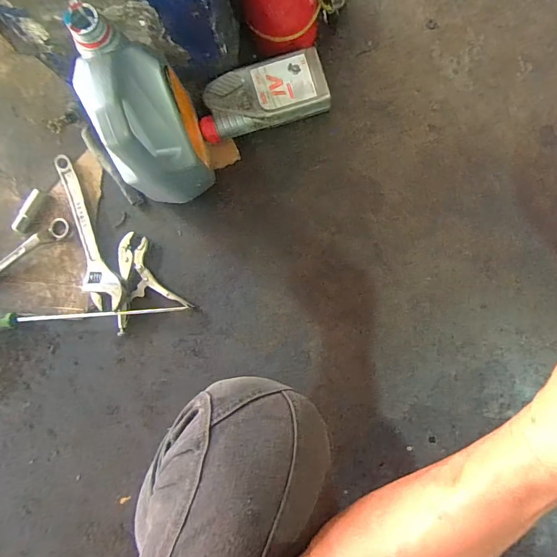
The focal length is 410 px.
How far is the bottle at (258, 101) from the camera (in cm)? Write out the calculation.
Edge pixels: (200, 121), (328, 84)
Real size across the line of sight ≈ 23.2 cm
Size in the image = √((328 − 200)² + (121 − 84)²) = 133 px
Depth = focal length × real size ÷ size in the image = 410 × 23.2 ÷ 133 = 71.5 cm
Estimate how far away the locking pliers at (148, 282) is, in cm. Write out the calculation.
Edge pixels: (123, 236), (123, 332)
Real size across the line of sight ≈ 16.6 cm
Size in the image = 332 − 236 = 96 px
Depth = focal length × real size ÷ size in the image = 410 × 16.6 ÷ 96 = 70.9 cm
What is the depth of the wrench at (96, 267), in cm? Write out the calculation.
Edge pixels: (55, 159), (117, 311)
Real size across the line of sight ≈ 28.5 cm
Size in the image = √((117 − 55)² + (311 − 159)²) = 164 px
Depth = focal length × real size ÷ size in the image = 410 × 28.5 ÷ 164 = 71.2 cm
